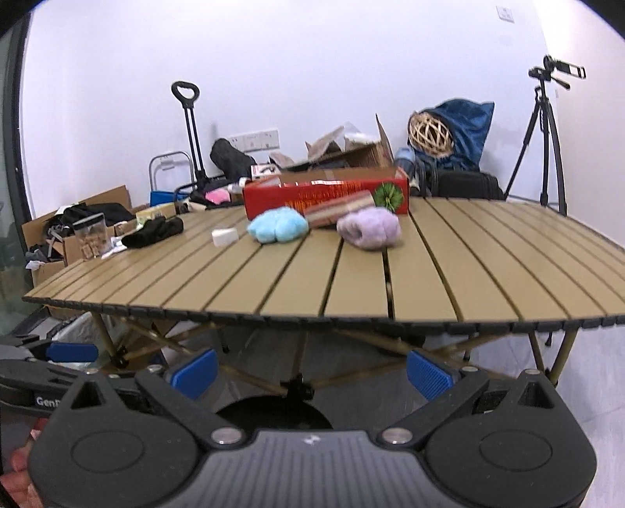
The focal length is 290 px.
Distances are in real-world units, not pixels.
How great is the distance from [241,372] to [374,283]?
0.815 feet

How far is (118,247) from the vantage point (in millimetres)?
587

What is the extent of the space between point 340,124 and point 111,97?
4.637 ft

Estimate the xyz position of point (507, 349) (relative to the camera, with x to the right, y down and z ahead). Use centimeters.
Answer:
(67.0, 23.2, 82.5)

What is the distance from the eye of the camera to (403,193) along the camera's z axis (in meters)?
0.507

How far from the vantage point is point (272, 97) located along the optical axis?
44.67 inches

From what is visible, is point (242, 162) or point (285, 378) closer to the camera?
point (285, 378)

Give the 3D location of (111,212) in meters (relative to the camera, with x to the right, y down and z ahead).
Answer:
(-1.013, -0.349, 1.165)

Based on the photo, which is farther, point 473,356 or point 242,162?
point 242,162

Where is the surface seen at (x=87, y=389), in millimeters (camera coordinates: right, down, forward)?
(-71, 33, 66)

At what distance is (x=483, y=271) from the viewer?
0.952 feet

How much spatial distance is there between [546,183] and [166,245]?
50.76 inches

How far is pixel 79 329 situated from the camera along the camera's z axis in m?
0.591

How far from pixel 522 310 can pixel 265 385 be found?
35.1 centimetres

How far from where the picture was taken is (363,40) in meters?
0.945

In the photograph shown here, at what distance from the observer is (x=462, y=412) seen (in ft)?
0.218

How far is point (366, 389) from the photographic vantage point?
0.785 m

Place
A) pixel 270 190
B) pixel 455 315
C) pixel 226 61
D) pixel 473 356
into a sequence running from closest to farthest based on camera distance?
pixel 455 315 → pixel 270 190 → pixel 473 356 → pixel 226 61

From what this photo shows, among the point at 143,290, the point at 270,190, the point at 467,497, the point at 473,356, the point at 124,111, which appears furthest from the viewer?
the point at 124,111

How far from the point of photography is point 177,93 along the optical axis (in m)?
0.893

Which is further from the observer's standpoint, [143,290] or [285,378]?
[285,378]

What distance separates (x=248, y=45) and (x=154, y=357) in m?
1.380

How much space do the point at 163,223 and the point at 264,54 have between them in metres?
1.046
